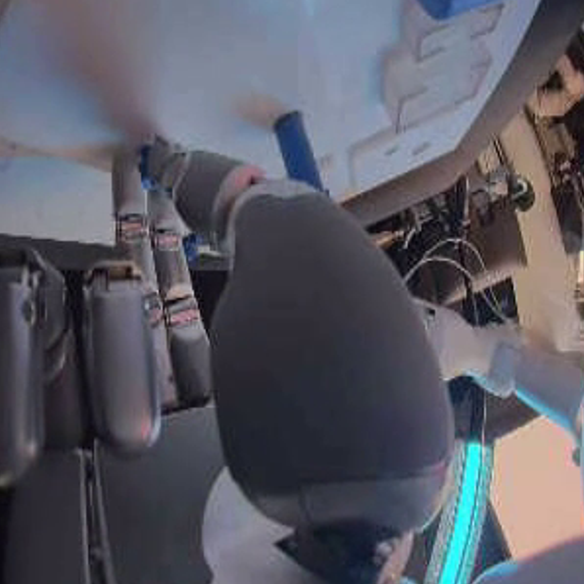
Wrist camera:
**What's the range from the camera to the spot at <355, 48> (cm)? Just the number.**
10.6

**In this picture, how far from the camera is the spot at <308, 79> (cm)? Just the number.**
11.5

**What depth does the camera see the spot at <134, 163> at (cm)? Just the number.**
10.4

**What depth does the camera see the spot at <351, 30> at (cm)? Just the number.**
9.6

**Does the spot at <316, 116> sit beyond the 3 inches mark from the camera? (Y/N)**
Y

